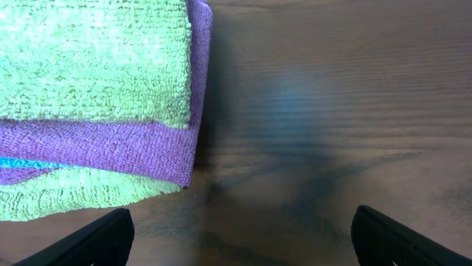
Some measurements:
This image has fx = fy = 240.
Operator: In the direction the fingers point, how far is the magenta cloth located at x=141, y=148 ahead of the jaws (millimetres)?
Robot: 42
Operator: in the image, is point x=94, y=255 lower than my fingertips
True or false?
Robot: True
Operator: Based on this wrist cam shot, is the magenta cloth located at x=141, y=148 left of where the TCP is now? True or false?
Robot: True
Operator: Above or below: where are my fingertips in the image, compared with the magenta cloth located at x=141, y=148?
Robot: Below
